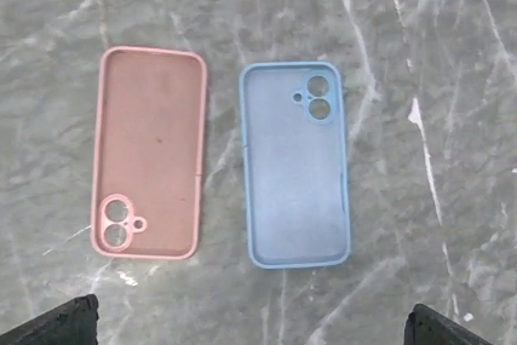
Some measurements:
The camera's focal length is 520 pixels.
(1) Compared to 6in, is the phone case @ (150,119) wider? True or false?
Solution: False
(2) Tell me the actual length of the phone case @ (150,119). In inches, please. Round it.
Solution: The span of the phone case @ (150,119) along its longest direction is 6in.
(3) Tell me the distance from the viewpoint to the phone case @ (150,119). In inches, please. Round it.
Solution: The distance from the camera to the phone case @ (150,119) is 15in.
